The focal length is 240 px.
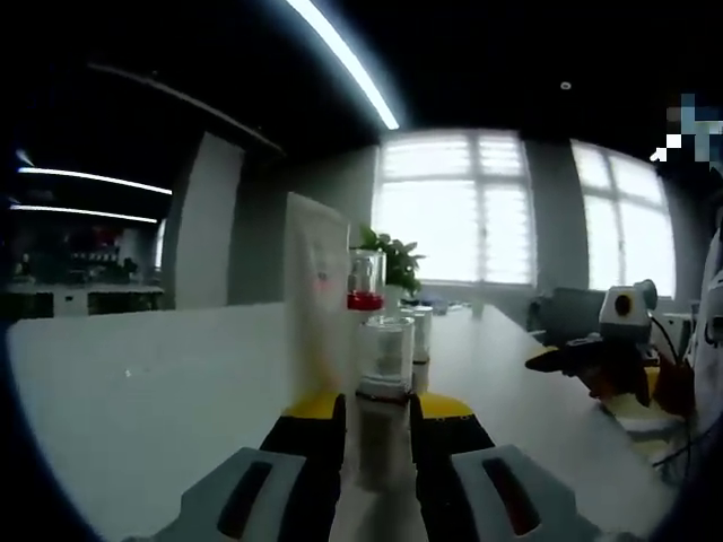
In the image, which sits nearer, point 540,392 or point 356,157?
point 540,392

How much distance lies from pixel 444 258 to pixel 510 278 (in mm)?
703

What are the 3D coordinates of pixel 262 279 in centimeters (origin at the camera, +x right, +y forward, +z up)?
(-147.0, 297.3, 7.3)

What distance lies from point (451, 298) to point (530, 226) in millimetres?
1119

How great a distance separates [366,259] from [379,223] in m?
2.473

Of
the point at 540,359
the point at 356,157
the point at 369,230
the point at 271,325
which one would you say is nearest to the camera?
the point at 540,359

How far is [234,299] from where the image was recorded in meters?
3.185

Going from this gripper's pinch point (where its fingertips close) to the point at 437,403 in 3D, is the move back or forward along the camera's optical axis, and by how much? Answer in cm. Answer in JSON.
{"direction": "back", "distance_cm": 3.4}

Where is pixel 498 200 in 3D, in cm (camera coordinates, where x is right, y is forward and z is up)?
(129.0, 209.7, 86.3)

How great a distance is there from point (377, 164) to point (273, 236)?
1604 mm

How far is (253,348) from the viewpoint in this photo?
38.6 cm

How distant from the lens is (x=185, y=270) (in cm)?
197.5

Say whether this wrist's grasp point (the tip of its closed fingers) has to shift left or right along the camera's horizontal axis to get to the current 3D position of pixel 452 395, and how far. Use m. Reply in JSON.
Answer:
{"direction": "right", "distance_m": 0.097}

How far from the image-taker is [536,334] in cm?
135.5

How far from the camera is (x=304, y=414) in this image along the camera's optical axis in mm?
83

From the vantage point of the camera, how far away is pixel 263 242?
117.34 inches

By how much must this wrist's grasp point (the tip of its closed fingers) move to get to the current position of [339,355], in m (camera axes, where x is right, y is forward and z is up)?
(-0.018, 0.021, 0.006)

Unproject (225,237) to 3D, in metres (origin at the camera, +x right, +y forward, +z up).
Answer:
(-1.743, 2.415, 0.559)

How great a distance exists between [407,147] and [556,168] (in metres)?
1.743

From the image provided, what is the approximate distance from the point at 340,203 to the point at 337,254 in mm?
2677

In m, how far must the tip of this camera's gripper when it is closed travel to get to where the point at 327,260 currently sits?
0.071

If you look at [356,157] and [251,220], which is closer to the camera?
[356,157]

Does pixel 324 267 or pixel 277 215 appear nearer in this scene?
pixel 324 267

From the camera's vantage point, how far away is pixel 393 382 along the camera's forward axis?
116mm

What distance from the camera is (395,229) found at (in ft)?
8.239

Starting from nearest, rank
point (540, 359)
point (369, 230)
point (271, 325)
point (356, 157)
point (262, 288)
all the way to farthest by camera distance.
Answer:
point (540, 359), point (271, 325), point (369, 230), point (356, 157), point (262, 288)

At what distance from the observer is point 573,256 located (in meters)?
1.741
